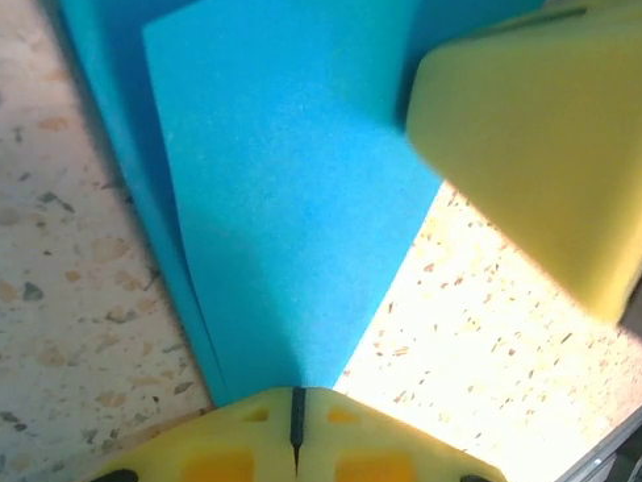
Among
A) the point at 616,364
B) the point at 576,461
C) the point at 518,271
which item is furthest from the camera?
the point at 576,461

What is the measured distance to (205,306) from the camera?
7.1 centimetres

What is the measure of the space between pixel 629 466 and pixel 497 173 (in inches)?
11.52

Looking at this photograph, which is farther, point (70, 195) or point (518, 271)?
point (518, 271)

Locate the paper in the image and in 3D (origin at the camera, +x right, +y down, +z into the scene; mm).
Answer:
[278, 161], at (-6, -11, 69)

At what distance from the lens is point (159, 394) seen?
75 mm

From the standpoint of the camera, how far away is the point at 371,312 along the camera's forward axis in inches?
3.81

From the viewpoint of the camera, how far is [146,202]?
60 millimetres

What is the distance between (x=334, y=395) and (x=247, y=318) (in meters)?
0.021

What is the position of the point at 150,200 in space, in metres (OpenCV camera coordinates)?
(-0.020, -0.005, 0.060)

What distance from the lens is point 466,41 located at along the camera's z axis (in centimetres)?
7.0

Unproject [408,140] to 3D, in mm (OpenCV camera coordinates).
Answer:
(13, -16, 79)

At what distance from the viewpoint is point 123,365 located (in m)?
0.069

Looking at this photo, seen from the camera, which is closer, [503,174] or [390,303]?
[503,174]

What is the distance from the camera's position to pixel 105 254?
0.061m

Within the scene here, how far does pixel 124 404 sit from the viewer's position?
0.072 metres

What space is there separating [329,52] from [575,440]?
0.225m
